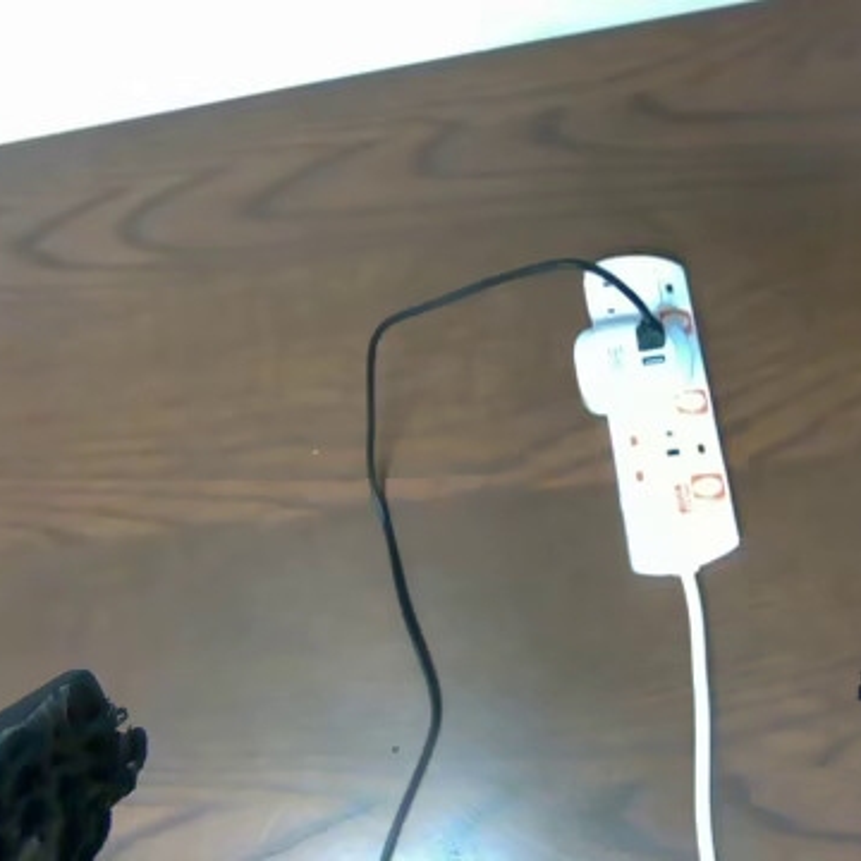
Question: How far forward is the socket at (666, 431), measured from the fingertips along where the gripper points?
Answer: 14.3 in

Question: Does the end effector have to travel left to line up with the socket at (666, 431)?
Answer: nope

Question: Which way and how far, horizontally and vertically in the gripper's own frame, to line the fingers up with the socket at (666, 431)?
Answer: right by 4.6 in and down by 5.1 in

